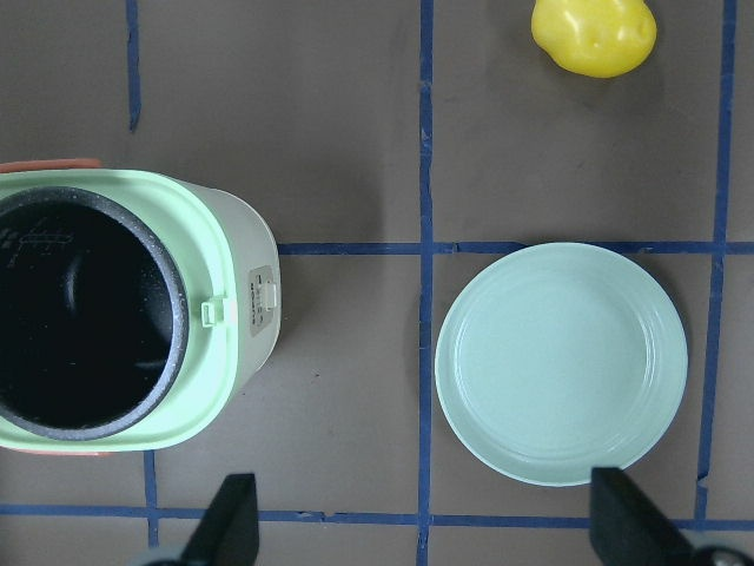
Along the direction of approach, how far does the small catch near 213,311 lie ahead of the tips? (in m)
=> 0.138m.
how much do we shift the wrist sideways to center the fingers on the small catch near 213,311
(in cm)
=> Left by 10.2cm.
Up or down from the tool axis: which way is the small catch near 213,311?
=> Up.
